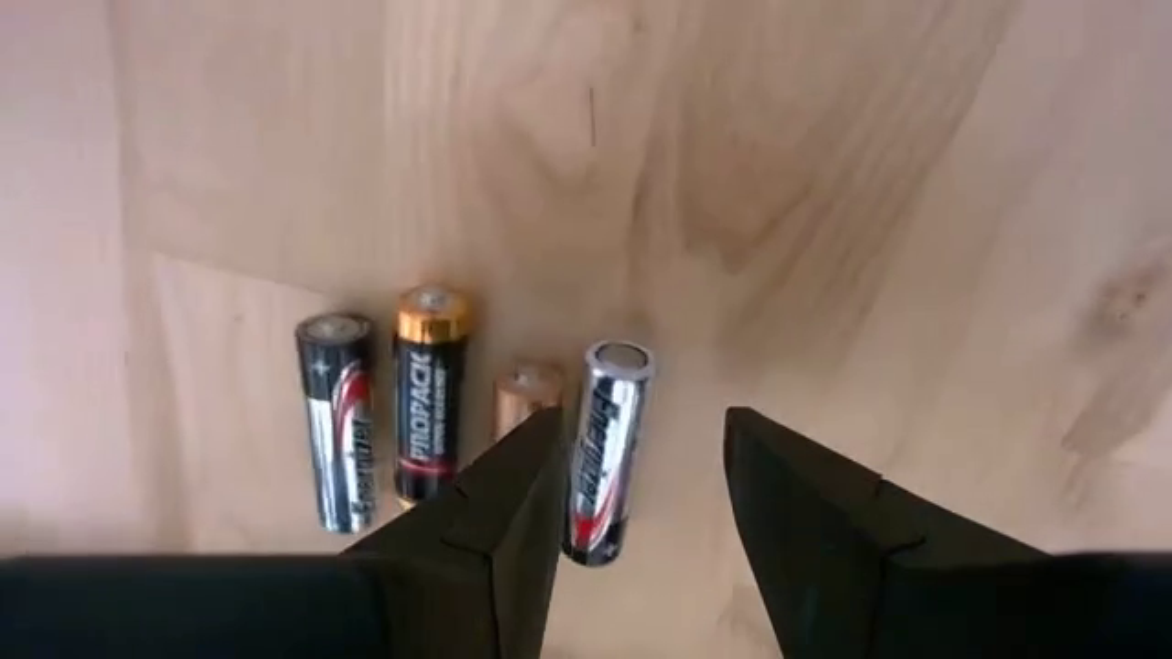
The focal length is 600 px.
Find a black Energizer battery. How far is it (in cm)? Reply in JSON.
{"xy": [336, 337], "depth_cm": 11.1}
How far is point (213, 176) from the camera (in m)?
0.110
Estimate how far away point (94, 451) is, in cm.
14.2
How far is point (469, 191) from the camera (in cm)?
10.6
